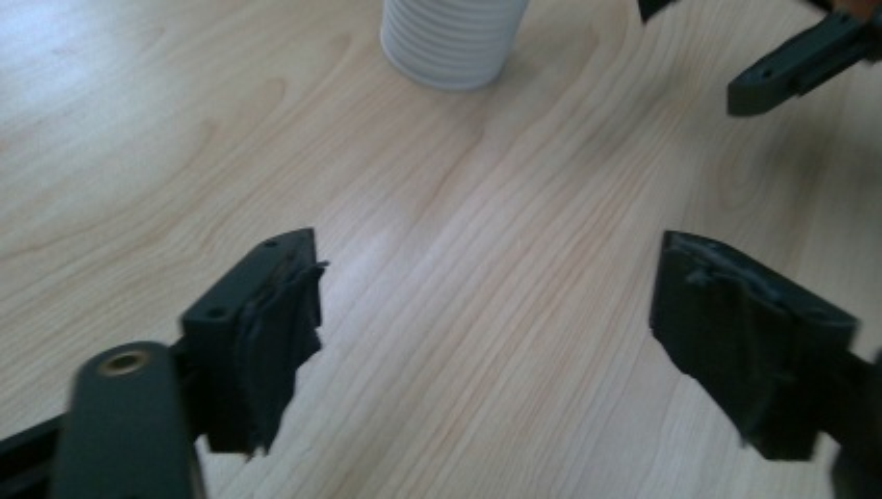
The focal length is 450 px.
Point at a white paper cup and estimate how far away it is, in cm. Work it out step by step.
Position in the image: (446, 36)
Opposite edges: (381, 44), (510, 44)
Span in pixels = 510 - 381 = 129 px
Physical span: about 6.9 cm
Depth = focal length * physical span / span in pixels = 450 * 6.9 / 129 = 24.1 cm
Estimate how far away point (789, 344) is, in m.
0.066
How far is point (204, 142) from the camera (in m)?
0.199
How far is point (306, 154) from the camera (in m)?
0.207
